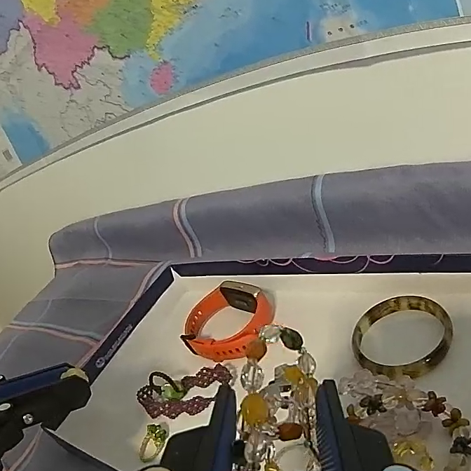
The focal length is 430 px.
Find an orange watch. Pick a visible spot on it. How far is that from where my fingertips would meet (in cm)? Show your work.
Where the fingertips would meet: at (277, 410), depth ≈ 12.9 cm
Orange watch: at (249, 298), depth ≈ 31.5 cm
Ahead = object depth - fingertip depth = 31.5 - 12.9 = 18.6 cm
Right of the fingertips ≈ -1.9 cm
Down from the fingertips ≈ -3.2 cm
Total distance = √(ahead² + right² + down²) = √(18.6² + (-1.9)² + (-3.2)²) = 19.0 cm
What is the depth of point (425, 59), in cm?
26.6
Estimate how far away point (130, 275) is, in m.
0.450
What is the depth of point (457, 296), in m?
0.254
